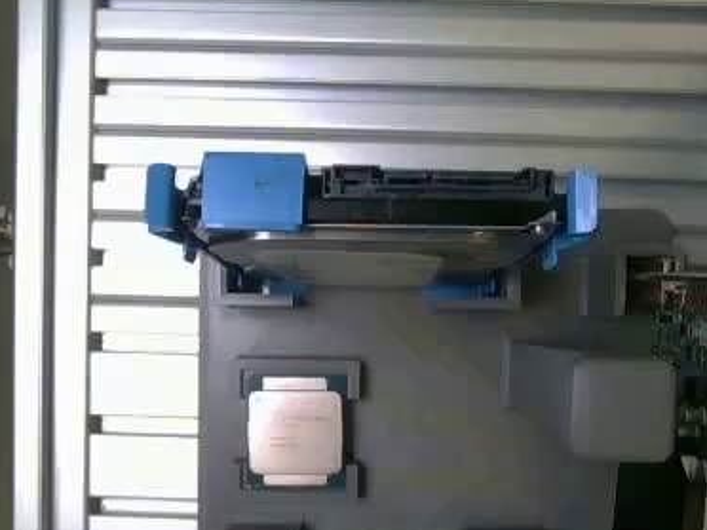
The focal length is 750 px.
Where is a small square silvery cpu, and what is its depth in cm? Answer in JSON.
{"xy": [293, 422], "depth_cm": 33.4}
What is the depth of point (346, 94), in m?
0.348
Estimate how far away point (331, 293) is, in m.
0.345
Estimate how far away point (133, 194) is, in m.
0.353
